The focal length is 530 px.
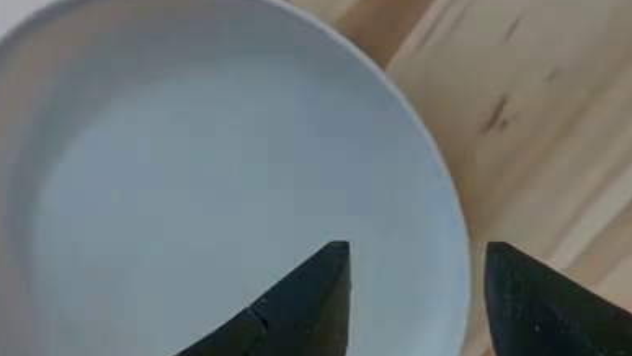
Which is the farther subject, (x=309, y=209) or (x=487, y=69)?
(x=309, y=209)

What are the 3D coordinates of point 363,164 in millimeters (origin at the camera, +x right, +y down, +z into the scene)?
(16, -5, 176)

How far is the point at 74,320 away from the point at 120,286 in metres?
0.03

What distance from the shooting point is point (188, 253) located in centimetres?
20.0

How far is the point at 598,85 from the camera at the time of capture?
0.499 feet

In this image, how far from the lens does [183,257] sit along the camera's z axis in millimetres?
201

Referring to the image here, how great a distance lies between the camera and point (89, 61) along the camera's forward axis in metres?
0.19

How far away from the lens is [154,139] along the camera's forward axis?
7.56 inches

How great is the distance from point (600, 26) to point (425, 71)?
54mm

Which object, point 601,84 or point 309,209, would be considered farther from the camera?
point 309,209

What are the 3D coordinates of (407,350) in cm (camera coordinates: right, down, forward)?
(3.3, 6.2, 18.9)

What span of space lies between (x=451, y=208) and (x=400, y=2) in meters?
0.07

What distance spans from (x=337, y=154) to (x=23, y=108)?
0.12 m

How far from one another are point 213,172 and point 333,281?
0.371 ft

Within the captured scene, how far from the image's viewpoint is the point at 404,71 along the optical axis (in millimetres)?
166

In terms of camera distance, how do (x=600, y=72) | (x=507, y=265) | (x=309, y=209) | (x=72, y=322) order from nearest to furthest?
1. (x=507, y=265)
2. (x=600, y=72)
3. (x=309, y=209)
4. (x=72, y=322)

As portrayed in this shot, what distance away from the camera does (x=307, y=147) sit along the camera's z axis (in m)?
0.18

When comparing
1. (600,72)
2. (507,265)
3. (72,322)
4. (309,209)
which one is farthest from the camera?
(72,322)

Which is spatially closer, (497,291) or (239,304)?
(497,291)

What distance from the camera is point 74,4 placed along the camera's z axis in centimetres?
16.7

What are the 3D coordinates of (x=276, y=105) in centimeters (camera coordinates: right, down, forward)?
(-1.2, -2.4, 17.8)

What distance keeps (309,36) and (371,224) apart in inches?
2.58

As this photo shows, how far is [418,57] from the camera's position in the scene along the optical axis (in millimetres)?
164
